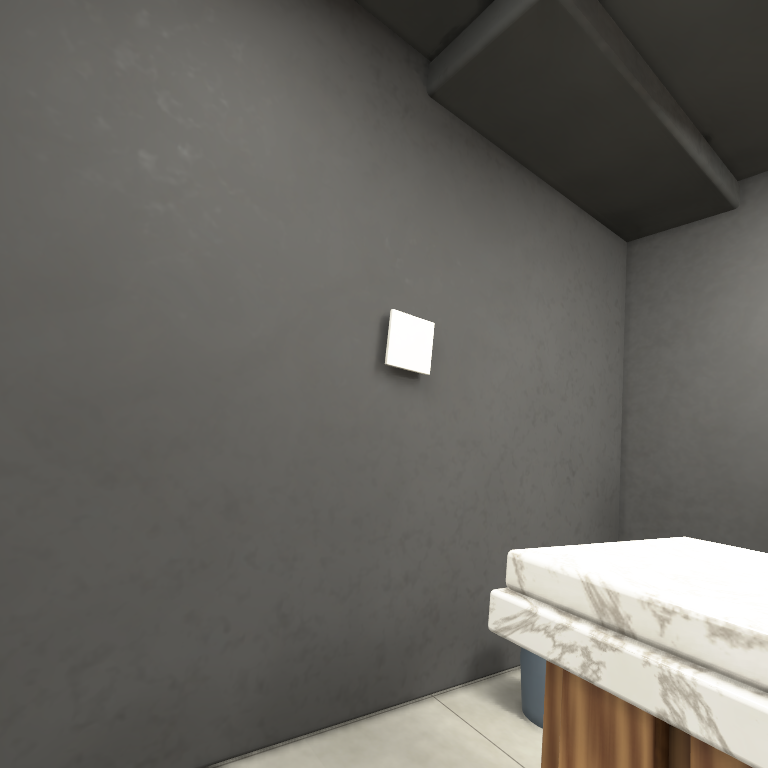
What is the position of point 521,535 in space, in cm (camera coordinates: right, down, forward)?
(76.8, 84.6, 241.5)

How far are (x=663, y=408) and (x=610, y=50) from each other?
214.5 cm

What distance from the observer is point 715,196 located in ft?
8.854

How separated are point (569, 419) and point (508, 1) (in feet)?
7.066

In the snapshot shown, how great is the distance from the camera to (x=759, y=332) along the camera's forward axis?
2.592 meters

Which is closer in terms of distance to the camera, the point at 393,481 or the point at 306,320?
the point at 306,320

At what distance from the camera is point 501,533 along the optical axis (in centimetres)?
231.8

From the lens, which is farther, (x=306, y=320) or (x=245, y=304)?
(x=306, y=320)

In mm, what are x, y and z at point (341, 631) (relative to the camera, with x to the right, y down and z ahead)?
(-170, 989, 1727)

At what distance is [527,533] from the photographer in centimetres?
244.7

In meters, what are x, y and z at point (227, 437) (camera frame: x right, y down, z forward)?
(-0.546, 0.187, 1.508)

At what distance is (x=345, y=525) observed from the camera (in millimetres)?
1764

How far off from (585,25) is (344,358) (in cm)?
166.6

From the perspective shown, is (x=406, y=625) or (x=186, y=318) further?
(x=406, y=625)

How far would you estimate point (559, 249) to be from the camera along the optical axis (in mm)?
2793

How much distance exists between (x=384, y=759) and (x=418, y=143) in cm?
258.9

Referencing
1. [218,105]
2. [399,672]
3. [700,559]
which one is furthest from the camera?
[399,672]

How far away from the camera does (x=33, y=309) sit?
121.6cm

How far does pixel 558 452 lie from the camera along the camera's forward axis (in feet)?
8.746

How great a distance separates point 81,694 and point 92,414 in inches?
31.36

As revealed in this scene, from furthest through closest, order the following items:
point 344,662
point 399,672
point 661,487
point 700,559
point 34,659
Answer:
point 661,487, point 399,672, point 344,662, point 34,659, point 700,559

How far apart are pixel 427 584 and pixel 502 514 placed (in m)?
0.593

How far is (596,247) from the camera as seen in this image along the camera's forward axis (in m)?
3.071
